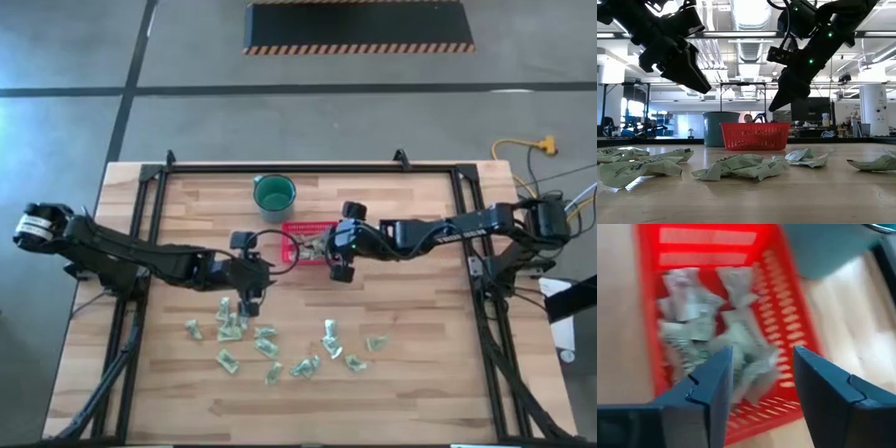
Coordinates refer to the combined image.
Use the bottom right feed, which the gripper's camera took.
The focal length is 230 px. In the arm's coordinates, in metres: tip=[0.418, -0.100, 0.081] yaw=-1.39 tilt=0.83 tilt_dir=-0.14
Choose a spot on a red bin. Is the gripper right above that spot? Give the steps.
Red bin: at (761, 284)
Spot straight below the gripper: (722, 384)
Gap right in the image ~ 0.027 m
Gap up in the image ~ 0.088 m
Image right, in the arm's axes = (cos(yaw), sin(yaw)) = (cos(-1.39), sin(-1.39)) = (0.180, -0.984)
Image up, in the arm's axes = (-sin(yaw), cos(yaw)) = (0.984, 0.180)
Move = gap right * image right + gap up * image up = 0.027 * (0.180, -0.984) + 0.088 * (0.984, 0.180) = (0.091, -0.011) m
Target = tip + move = (0.418, -0.100) + (0.091, -0.011) = (0.509, -0.111) m
Distance to move = sqrt(0.091**2 + (-0.011)**2) = 0.092 m
Lined up (within 0.02 m)? 0.092 >= 0.02, so no
